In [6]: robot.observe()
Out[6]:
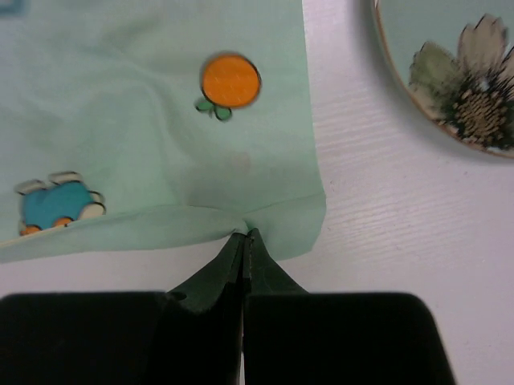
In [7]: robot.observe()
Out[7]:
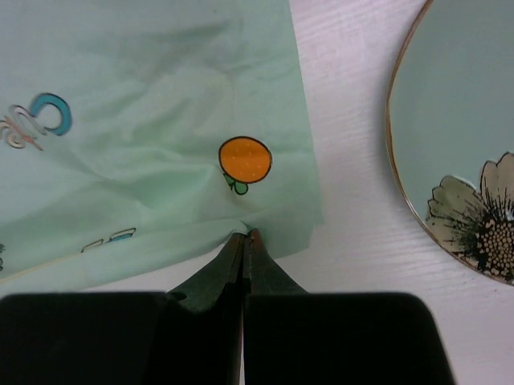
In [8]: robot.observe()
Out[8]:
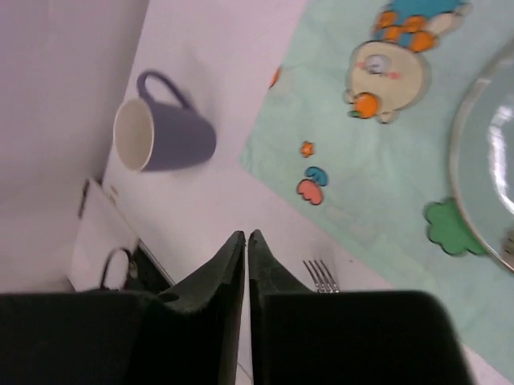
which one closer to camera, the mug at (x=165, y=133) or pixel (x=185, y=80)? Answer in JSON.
{"answer": "mug at (x=165, y=133)"}
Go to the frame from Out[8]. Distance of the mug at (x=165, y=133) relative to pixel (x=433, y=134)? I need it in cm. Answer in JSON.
{"answer_cm": 24.9}
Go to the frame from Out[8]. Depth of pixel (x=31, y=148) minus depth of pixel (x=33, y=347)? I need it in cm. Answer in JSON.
{"answer_cm": 48.8}
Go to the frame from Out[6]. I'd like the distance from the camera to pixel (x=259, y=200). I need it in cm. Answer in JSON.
{"answer_cm": 19.6}
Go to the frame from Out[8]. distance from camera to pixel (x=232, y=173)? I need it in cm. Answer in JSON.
{"answer_cm": 39.1}
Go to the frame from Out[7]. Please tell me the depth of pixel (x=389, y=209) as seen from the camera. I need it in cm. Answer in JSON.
{"answer_cm": 19.6}
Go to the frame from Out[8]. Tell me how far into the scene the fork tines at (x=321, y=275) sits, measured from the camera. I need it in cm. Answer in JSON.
{"answer_cm": 32.2}
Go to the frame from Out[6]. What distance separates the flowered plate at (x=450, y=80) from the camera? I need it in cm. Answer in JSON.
{"answer_cm": 17.8}
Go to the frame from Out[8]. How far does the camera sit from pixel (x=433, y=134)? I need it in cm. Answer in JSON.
{"answer_cm": 25.0}
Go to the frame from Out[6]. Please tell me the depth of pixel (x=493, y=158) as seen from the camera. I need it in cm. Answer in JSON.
{"answer_cm": 19.8}
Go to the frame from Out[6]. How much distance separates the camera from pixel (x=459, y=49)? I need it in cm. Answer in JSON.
{"answer_cm": 17.7}
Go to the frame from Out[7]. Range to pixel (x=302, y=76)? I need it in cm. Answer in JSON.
{"answer_cm": 18.6}
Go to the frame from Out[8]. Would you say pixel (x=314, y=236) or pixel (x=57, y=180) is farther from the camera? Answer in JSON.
{"answer": "pixel (x=57, y=180)"}
